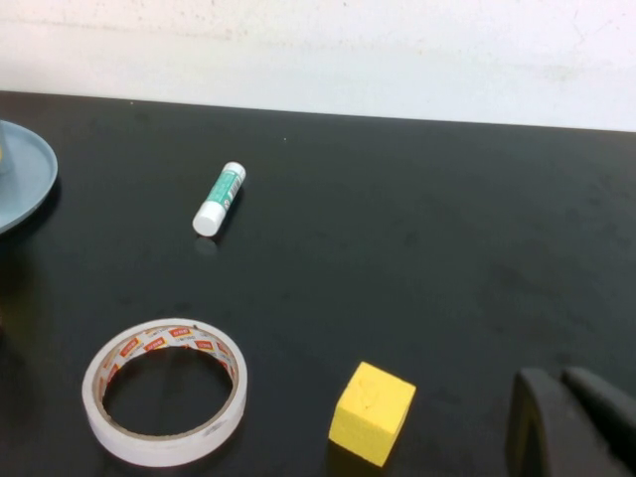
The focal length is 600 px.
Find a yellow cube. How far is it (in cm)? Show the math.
Location: (374, 402)
Edge pixels: (352, 451), (389, 374)
Size in pixels = √((389 − 352)² + (451 − 374)²) = 85 px
True size ≈ 4.9 cm
Depth = focal length × true size ÷ size in pixels = 600 × 4.9 ÷ 85 = 34.6 cm
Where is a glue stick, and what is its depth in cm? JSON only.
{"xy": [209, 219], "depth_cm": 47.8}
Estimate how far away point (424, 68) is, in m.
0.655
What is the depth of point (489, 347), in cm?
42.8
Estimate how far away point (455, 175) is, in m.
0.594
